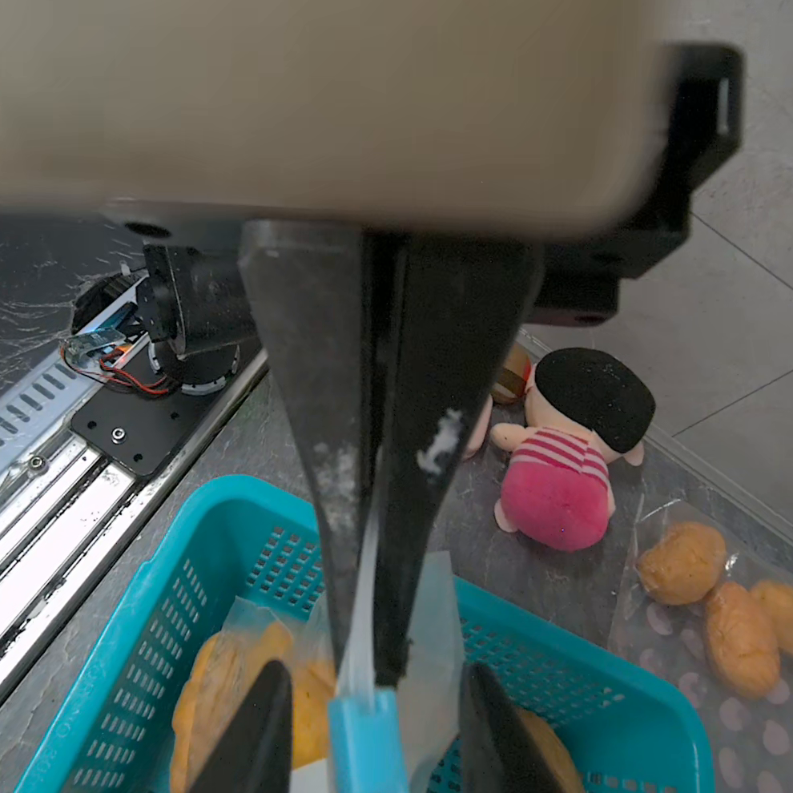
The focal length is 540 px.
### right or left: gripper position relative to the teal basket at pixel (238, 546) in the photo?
right

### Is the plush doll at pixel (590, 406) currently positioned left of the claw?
no

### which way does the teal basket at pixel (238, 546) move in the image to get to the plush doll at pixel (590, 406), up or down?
up

